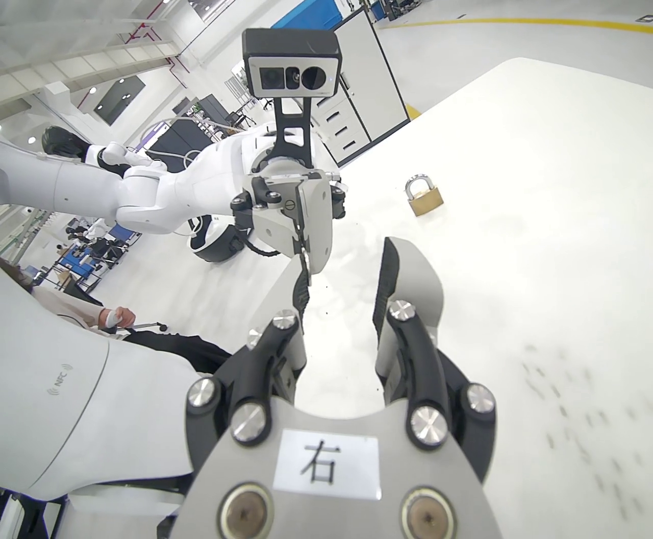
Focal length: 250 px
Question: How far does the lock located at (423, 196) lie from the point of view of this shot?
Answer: about 34.5 cm

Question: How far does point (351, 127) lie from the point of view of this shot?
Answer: about 205.0 cm

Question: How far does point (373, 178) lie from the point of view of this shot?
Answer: about 50.7 cm

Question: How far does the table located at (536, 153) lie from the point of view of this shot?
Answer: about 31.2 cm

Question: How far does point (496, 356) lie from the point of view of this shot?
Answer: about 21.2 cm

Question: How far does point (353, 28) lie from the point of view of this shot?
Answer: about 161.1 cm

